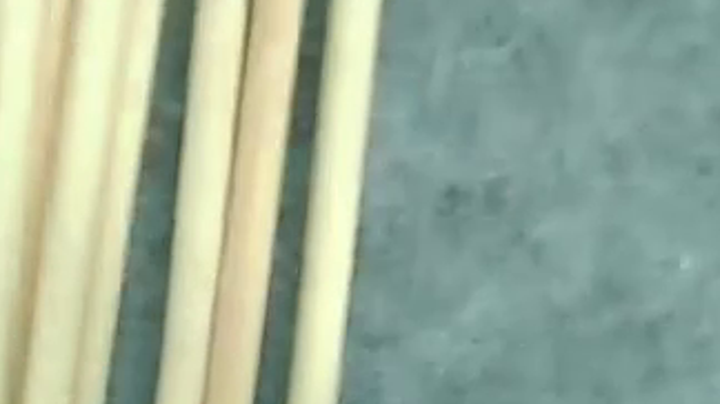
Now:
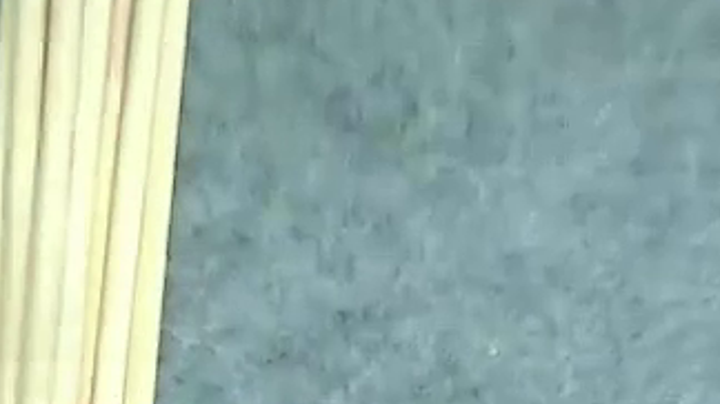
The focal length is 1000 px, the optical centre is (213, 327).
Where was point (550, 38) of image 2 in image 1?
out of view
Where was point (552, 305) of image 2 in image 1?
out of view
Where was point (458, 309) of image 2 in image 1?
[637, 197]
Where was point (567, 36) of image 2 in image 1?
out of view
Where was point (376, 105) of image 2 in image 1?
out of view
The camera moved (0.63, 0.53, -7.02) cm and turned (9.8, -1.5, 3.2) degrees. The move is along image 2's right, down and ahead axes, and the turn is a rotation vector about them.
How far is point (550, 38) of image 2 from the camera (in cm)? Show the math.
Match in image 1: out of view, so can't triangulate
Estimated depth ≈ 19.2 cm
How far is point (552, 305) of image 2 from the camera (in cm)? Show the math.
Match in image 1: out of view, so can't triangulate
Estimated depth ≈ 18.8 cm
